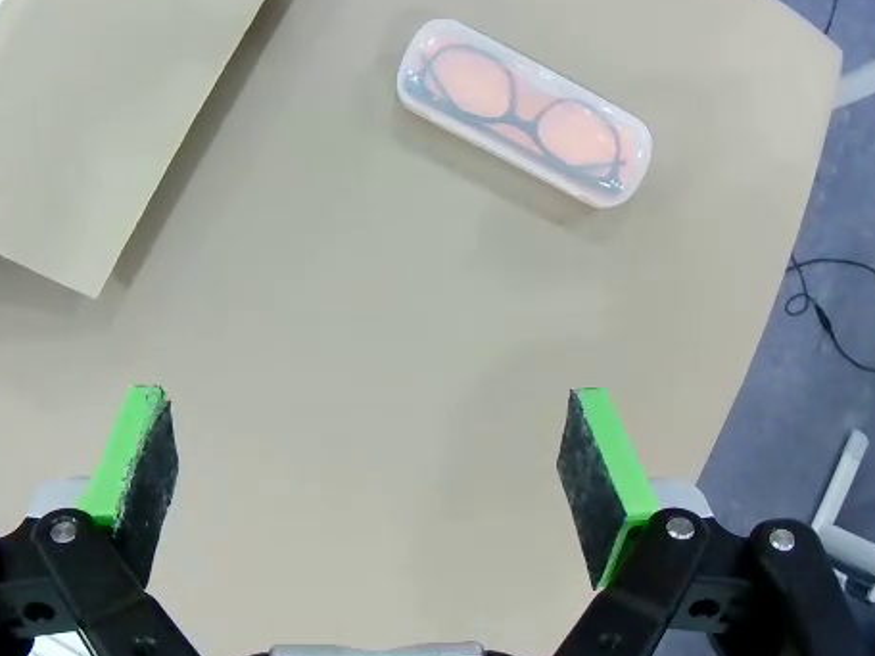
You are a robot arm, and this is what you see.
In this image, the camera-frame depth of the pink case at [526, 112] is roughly 42.2 cm.
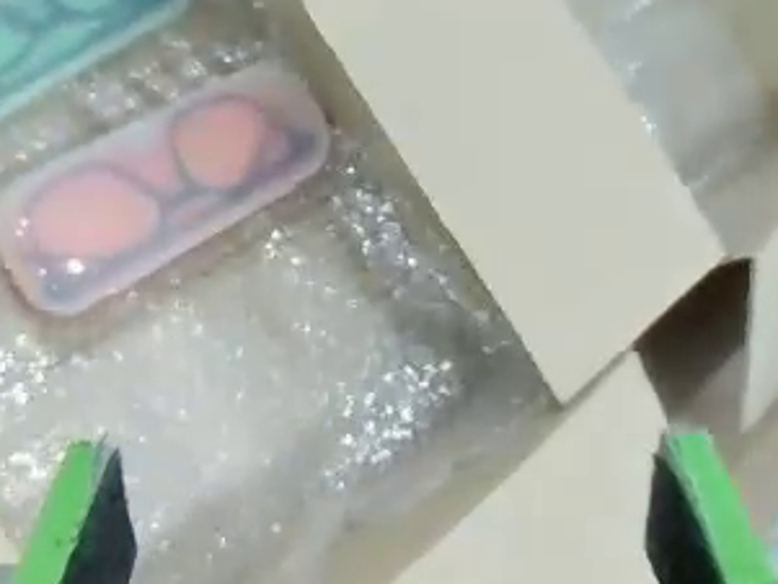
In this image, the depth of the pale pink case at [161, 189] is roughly 42.3 cm.
